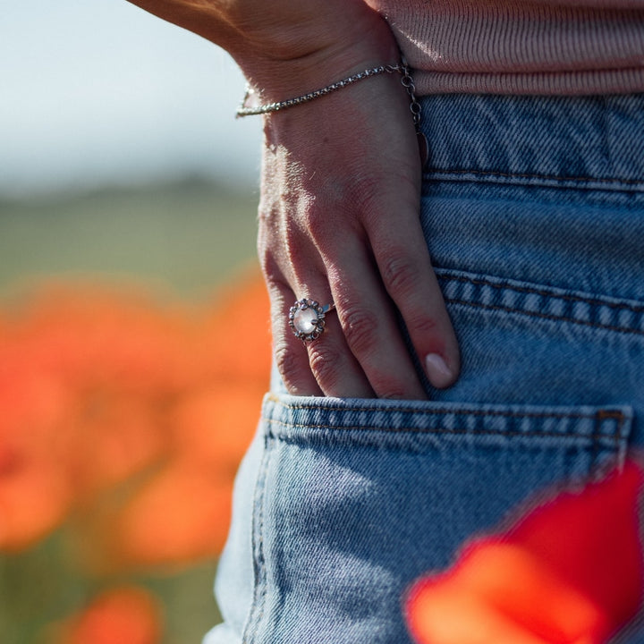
The silver ring at x=308, y=318 appears at a camera distance of 19 in.
The delicate chain at x=338, y=86 is at a depth of 19 in.
Point x=474, y=43 sits 18 in from the camera.
Point x=580, y=22 has a depth from the camera of 17 in.
Taking depth into account, the delicate chain at x=338, y=86 and the silver ring at x=308, y=318 are 3 in apart.
From the look of it, point x=301, y=7 is 19 in from the camera.
The distance between the lens and point x=412, y=355 is 19 in.
